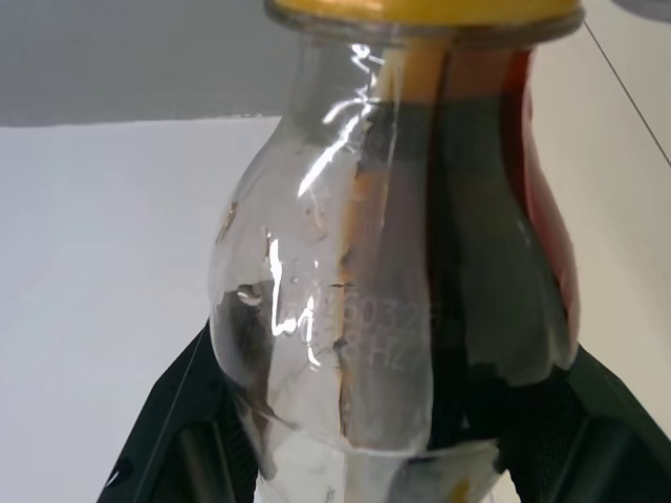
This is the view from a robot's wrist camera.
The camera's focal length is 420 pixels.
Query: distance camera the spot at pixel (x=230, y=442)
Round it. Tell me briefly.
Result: Roughly 0.07 m from the viewpoint.
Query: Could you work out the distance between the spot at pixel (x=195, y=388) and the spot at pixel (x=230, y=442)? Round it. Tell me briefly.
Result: Roughly 0.01 m.
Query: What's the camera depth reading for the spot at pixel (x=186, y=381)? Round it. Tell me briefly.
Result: About 0.07 m from the camera.
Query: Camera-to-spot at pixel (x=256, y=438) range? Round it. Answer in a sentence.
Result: It's roughly 0.07 m from the lens.
